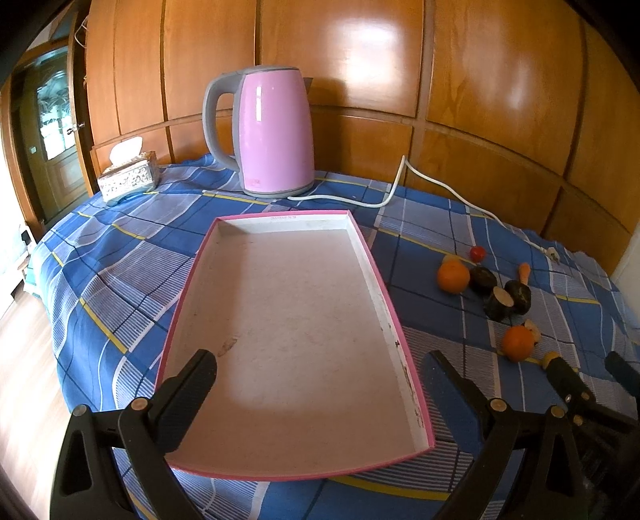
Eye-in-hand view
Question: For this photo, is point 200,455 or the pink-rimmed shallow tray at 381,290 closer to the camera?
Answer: point 200,455

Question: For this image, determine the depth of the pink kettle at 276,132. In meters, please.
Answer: 0.348

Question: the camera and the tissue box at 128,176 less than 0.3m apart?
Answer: no

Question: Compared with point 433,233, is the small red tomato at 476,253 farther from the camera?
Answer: no

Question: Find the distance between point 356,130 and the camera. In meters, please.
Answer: 0.471

